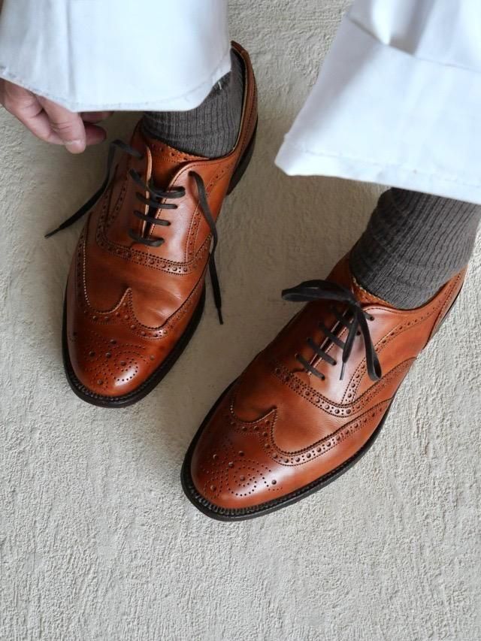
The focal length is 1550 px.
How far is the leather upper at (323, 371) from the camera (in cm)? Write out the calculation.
Edges: (349, 253), (193, 504)
Actual size across the view: about 21.3 cm
Apparent size = sqrt((349 - 193)^2 + (504 - 253)^2) = 296 px
Depth = focal length * actual size / apparent size = 1550 * 21.3 / 296 = 111.5 cm
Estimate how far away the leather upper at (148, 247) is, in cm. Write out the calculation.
Edges: (235, 42), (170, 368)
Actual size across the view: about 25.3 cm
Apparent size = sqrt((235 - 170)^2 + (368 - 42)^2) = 332 px
Depth = focal length * actual size / apparent size = 1550 * 25.3 / 332 = 118.1 cm
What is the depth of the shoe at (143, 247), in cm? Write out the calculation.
Edges: (235, 43), (87, 402)
Actual size across the view: about 29.5 cm
Apparent size = sqrt((235 - 87)^2 + (402 - 43)^2) = 388 px
Depth = focal length * actual size / apparent size = 1550 * 29.5 / 388 = 117.8 cm
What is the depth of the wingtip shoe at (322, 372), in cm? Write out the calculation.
Edges: (348, 255), (194, 505)
Actual size across the view: about 21.2 cm
Apparent size = sqrt((348 - 194)^2 + (505 - 255)^2) = 294 px
Depth = focal length * actual size / apparent size = 1550 * 21.2 / 294 = 111.8 cm
